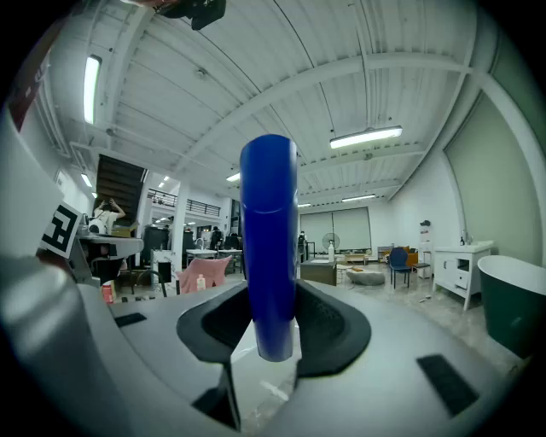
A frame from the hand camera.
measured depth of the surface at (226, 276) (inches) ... 146.1
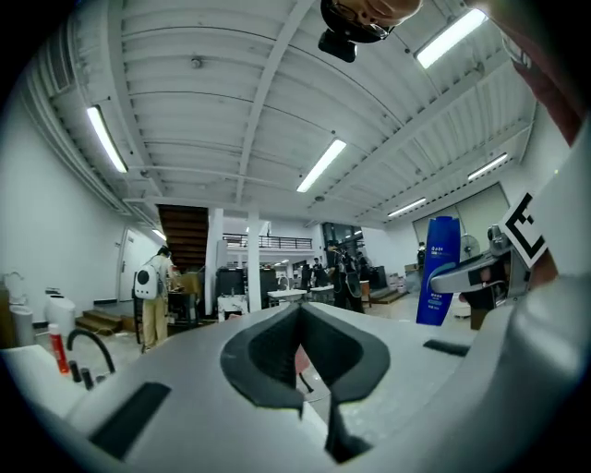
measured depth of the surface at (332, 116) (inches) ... 56.9
